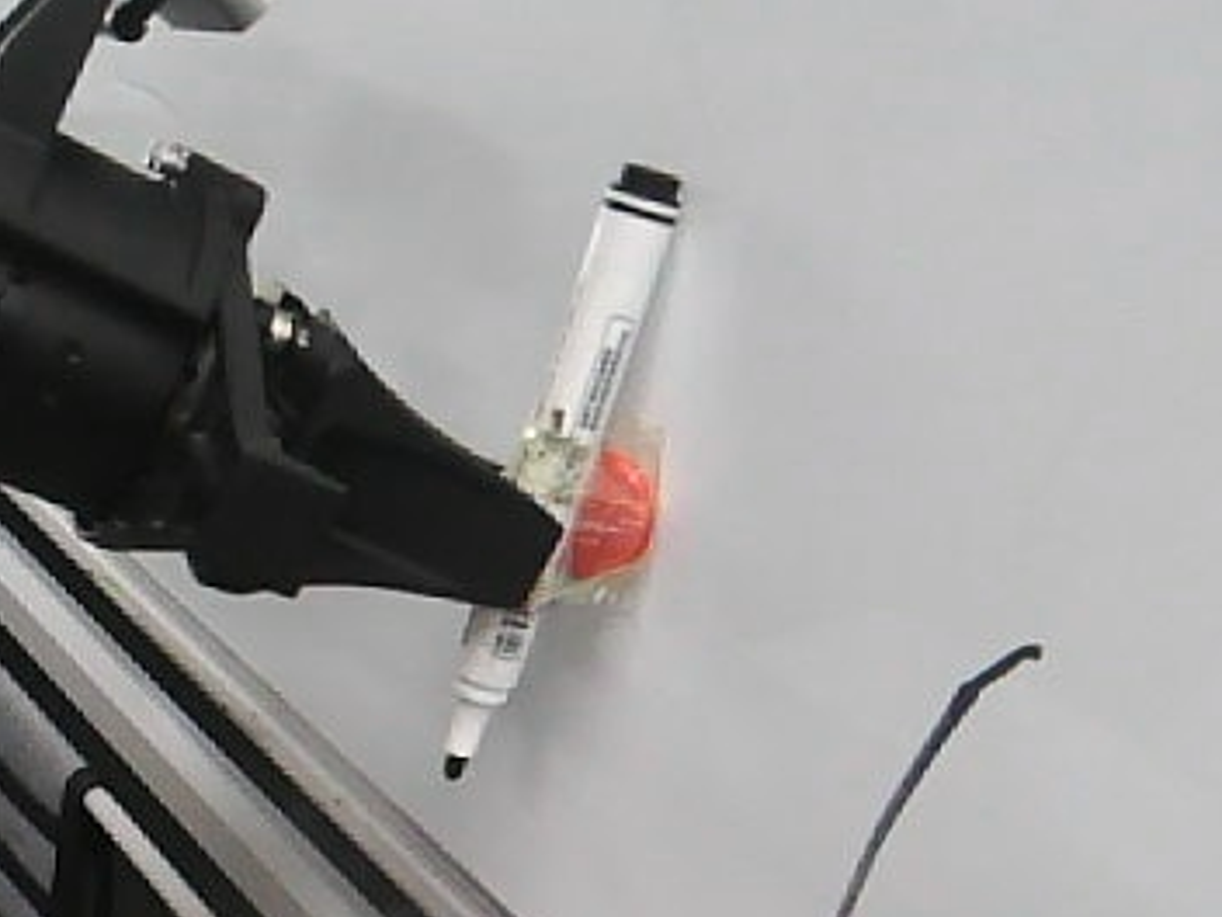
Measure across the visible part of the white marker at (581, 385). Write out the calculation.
Real span: about 14.6 cm
Opposite edges: (452, 774), (653, 171)
Span in the image = sqrt((653 - 452)^2 + (774 - 171)^2) = 636 px
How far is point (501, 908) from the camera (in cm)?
43.8
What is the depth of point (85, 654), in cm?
60.3
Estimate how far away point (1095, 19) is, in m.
0.26
